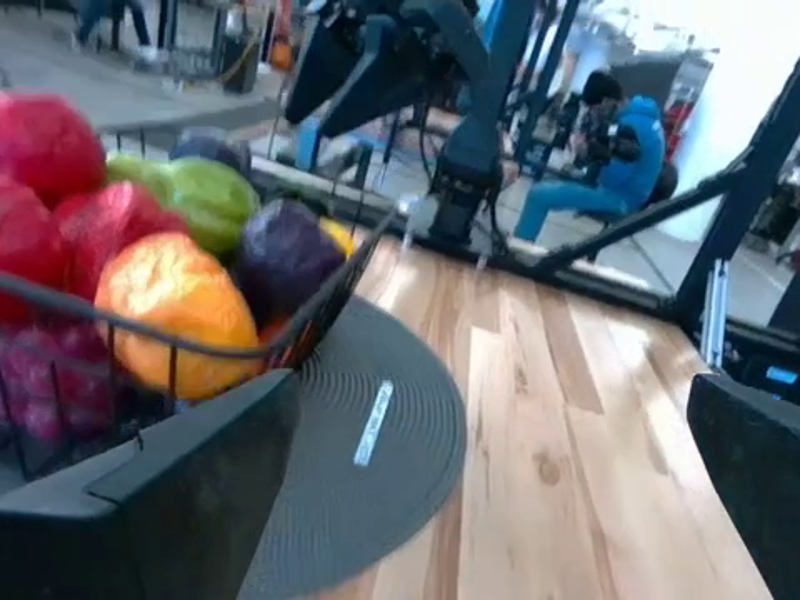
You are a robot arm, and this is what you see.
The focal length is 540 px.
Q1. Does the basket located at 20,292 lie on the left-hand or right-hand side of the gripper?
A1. left

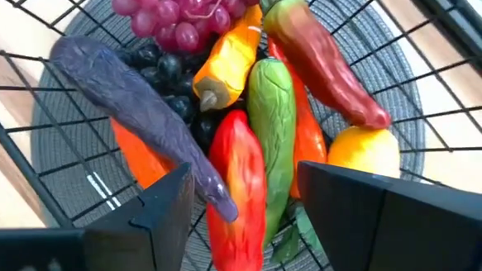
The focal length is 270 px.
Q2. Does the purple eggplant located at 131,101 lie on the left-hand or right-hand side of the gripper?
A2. left

